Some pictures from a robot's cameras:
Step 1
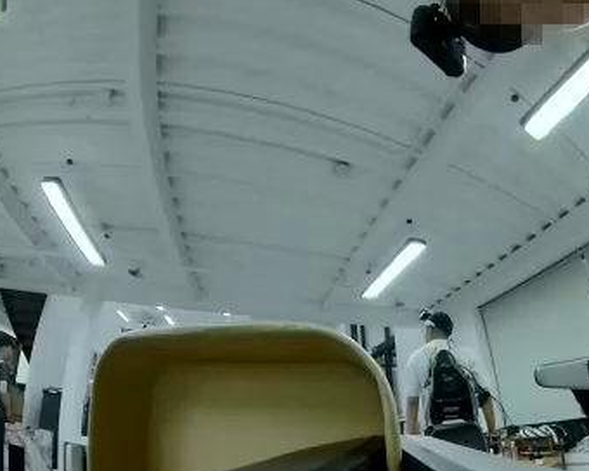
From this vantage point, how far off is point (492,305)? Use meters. 2.77 meters
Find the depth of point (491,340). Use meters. 2.63 meters
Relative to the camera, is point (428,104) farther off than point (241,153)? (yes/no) no
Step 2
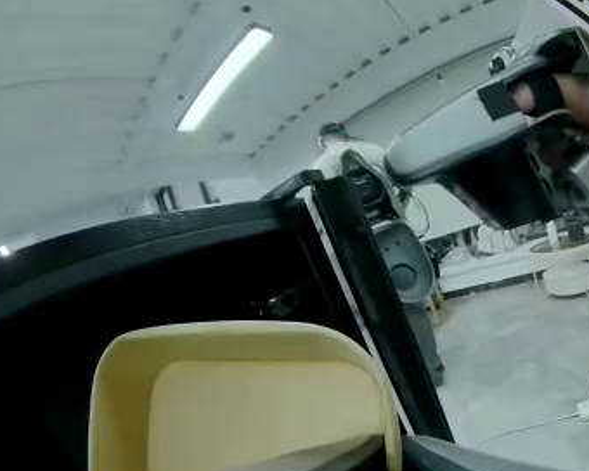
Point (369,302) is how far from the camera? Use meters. 0.27 meters
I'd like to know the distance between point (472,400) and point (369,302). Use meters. 1.27 meters
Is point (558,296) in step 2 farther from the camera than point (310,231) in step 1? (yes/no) no
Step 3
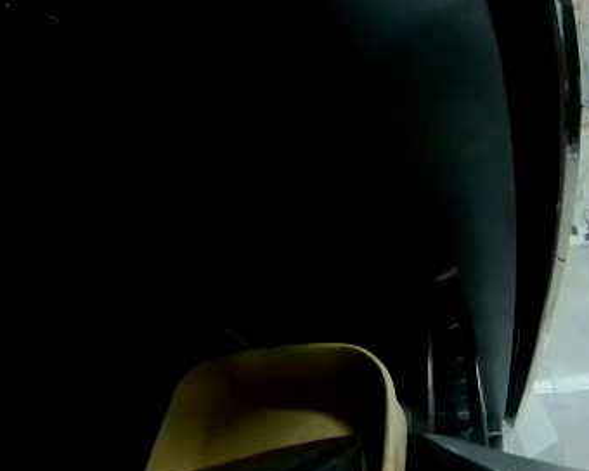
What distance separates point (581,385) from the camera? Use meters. 0.34 meters
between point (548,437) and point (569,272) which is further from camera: point (569,272)
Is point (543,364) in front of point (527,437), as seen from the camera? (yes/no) no
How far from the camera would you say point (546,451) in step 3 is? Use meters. 0.29 meters
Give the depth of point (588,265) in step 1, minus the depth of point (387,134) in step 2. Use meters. -1.41 meters
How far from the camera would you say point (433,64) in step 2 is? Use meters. 2.42 meters
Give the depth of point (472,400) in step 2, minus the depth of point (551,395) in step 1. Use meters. -0.62 meters
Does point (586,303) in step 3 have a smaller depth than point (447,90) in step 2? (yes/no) yes
